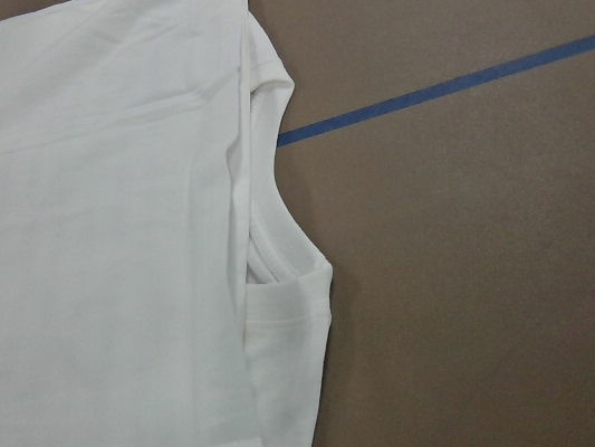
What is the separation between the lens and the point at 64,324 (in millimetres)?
319

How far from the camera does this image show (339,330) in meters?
0.263

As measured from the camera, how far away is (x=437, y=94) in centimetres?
31.1

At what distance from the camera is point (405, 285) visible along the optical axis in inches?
10.32

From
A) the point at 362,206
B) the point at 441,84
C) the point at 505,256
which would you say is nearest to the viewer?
the point at 505,256

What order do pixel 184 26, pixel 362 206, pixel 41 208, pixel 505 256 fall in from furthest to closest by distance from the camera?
pixel 184 26
pixel 41 208
pixel 362 206
pixel 505 256

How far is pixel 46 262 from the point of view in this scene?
0.346m

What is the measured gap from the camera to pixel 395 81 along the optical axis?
326 mm

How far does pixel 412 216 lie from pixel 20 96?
359mm

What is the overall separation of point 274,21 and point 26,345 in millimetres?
280

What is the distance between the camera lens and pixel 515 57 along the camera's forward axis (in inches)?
12.03

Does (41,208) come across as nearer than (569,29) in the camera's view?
No

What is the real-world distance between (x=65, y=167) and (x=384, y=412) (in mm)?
286

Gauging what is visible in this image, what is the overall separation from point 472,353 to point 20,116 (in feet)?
1.300

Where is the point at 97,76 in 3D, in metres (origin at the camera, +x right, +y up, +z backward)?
(-0.163, 0.120, -0.429)

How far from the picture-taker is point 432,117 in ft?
0.999

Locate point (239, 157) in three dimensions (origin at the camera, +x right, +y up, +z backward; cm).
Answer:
(-3.7, 4.3, -33.2)

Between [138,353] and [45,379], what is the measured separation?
0.205ft

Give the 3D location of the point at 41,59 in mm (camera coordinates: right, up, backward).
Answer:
(-226, 145, -468)

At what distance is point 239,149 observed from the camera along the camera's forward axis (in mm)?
335

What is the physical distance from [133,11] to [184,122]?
15.8 centimetres

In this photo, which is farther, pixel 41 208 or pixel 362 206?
pixel 41 208
